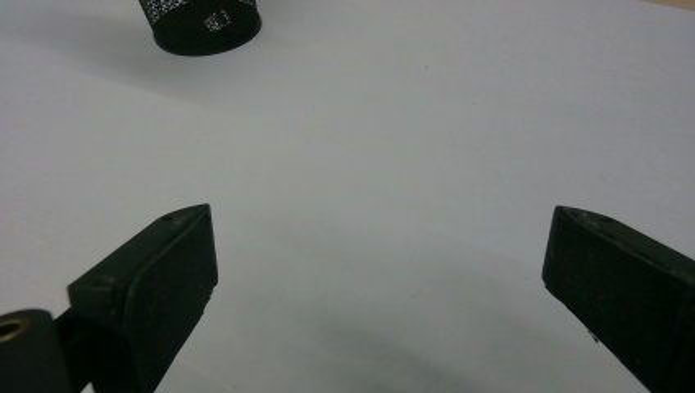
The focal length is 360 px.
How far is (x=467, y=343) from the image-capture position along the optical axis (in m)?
0.128

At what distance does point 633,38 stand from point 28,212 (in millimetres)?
392

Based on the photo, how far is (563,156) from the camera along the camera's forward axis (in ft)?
0.605

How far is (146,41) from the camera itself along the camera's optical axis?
0.891 ft

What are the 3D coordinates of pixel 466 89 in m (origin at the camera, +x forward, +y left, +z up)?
(0.223, -0.075, 0.067)

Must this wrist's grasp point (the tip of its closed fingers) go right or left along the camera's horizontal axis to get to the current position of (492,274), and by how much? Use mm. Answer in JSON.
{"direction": "right", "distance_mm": 50}

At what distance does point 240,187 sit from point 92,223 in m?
0.069

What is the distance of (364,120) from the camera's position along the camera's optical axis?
207 millimetres

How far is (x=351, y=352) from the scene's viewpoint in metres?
0.127

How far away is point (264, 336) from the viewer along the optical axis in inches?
5.17

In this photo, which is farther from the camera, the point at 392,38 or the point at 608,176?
the point at 392,38

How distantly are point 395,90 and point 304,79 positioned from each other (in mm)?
61

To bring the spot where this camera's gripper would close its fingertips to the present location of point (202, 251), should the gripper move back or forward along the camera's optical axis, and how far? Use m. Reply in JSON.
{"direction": "back", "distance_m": 0.033}

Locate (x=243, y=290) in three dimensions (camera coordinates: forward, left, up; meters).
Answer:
(0.143, 0.041, -0.038)

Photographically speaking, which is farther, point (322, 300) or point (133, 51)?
point (133, 51)

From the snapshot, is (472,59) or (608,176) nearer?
(608,176)

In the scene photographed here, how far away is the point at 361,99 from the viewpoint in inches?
8.65

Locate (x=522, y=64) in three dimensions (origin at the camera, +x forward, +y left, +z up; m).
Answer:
(0.240, -0.119, 0.089)

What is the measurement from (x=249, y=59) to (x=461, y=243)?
19.3 cm

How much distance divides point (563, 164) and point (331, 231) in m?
0.123

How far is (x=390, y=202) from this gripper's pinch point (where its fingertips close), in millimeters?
58

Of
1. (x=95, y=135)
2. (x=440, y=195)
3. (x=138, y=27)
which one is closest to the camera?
(x=440, y=195)

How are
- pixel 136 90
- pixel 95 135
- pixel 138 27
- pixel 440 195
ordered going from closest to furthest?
pixel 440 195
pixel 95 135
pixel 136 90
pixel 138 27

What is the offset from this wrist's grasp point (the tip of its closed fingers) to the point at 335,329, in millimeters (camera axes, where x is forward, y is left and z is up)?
(20, 13, -43)

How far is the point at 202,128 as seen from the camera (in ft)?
0.677

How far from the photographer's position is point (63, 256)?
0.508 ft

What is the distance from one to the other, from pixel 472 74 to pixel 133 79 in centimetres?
22.8
